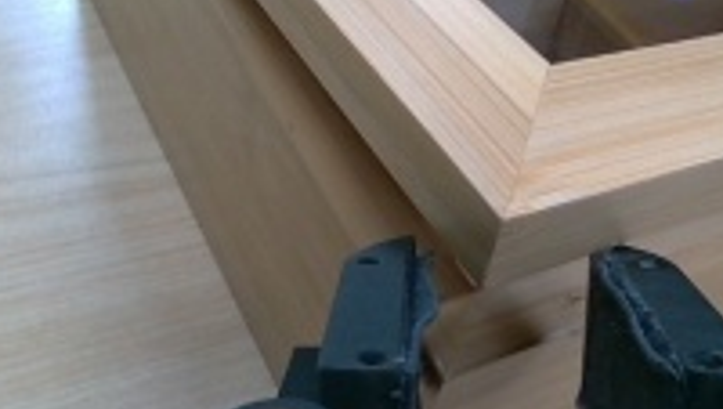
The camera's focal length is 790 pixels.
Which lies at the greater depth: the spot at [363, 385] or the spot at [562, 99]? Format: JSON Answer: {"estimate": "spot at [562, 99]"}
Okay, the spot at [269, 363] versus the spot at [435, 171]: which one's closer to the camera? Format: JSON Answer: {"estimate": "spot at [435, 171]"}
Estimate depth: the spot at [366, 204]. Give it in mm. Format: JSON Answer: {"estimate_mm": 114}
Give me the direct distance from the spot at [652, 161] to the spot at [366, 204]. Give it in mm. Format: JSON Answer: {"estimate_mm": 41}
